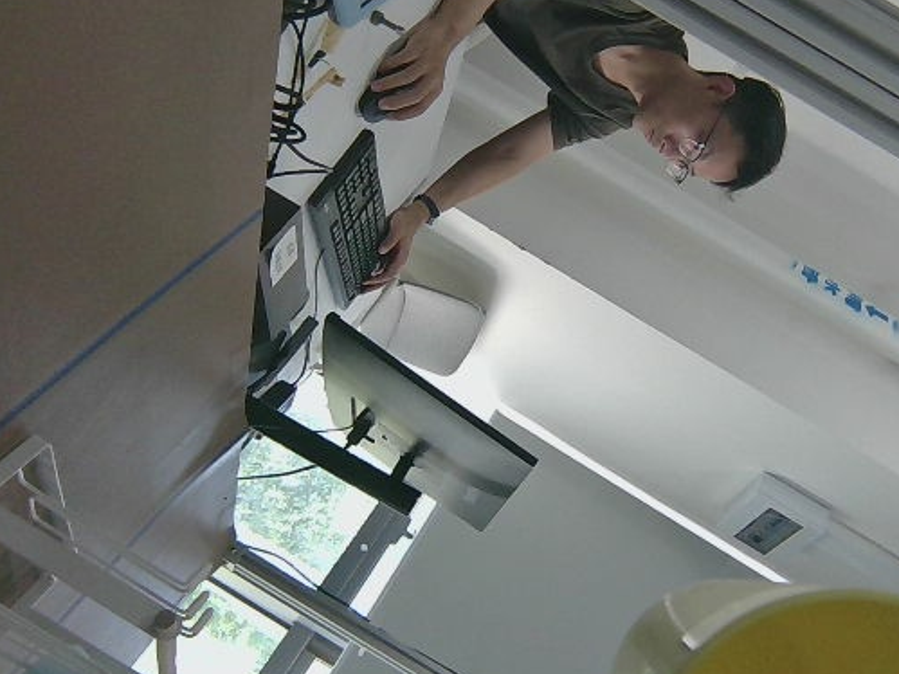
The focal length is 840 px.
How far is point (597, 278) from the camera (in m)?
2.436
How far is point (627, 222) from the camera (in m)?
2.571
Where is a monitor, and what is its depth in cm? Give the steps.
Pixel: (463, 465)
Opposite edges: (323, 364), (508, 496)
Span in pixels = sqrt((508 - 323)^2 + (496 - 364)^2) = 227 px
True span ≈ 31.2 cm
Depth = focal length * true span / span in pixels = 840 * 31.2 / 227 = 115.5 cm
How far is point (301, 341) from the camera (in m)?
1.256
